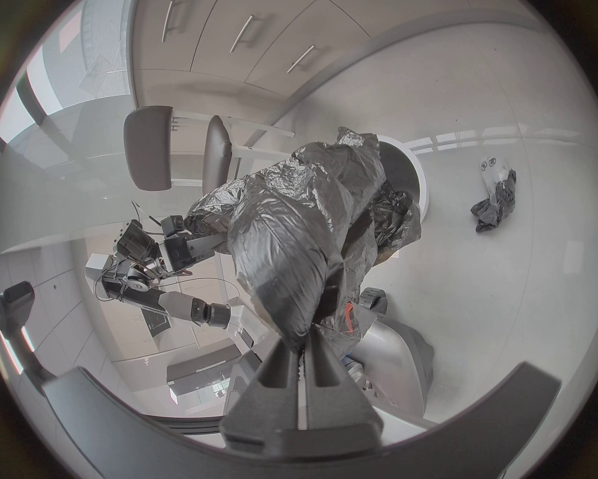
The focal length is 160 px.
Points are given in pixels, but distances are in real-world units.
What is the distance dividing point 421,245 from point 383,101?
1.635 ft

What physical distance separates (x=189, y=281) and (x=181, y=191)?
1.973m

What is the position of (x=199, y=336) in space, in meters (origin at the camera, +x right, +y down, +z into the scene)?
(-1.847, 1.799, 2.413)

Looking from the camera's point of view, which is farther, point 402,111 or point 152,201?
point 152,201

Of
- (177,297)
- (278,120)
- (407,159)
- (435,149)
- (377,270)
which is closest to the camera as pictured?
(407,159)

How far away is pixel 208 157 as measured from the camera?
1.554 ft

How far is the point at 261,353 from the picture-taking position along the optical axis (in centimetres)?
28.4

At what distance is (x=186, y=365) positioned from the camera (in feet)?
8.113

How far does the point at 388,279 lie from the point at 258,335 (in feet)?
1.473

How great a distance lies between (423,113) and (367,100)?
0.217m

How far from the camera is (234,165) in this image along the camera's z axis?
0.418m

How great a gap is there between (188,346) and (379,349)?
155.04 inches

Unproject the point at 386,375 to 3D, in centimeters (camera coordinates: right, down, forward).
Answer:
(21.4, 33.1, 28.9)

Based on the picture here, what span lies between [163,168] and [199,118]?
27.3cm

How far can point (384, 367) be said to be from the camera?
0.295 meters

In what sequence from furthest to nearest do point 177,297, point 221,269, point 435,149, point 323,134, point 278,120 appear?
point 221,269 → point 278,120 → point 323,134 → point 177,297 → point 435,149

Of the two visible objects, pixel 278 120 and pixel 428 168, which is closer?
pixel 428 168

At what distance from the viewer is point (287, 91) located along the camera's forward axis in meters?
0.565

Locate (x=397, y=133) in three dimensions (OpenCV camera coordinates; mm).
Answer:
(314, -338, 404)

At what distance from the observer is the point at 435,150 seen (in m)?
0.333

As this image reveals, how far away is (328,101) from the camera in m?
0.574

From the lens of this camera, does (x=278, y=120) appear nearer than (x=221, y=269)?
Yes

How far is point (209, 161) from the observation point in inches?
18.40
